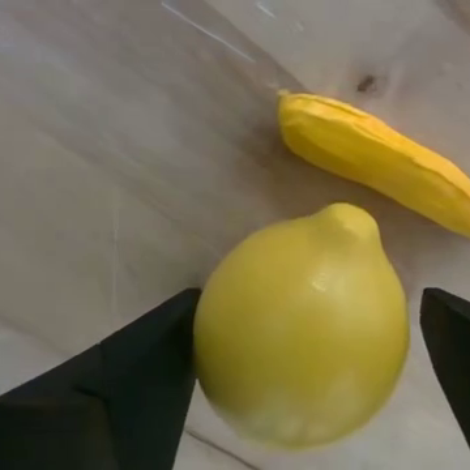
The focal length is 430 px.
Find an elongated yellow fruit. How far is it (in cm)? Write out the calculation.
Pixel: (340, 137)
Edge pixels: (384, 193), (409, 140)
Span in pixels = √((409 - 384)² + (193 - 140)²) = 59 px
Actual span ≈ 1.2 cm
Depth = focal length × actual span / span in pixels = 430 × 1.2 / 59 = 8.7 cm
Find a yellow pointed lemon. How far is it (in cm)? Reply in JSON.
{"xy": [302, 325], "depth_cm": 7.6}
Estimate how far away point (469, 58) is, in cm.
9.5
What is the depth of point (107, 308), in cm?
10.7
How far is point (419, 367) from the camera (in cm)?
12.5
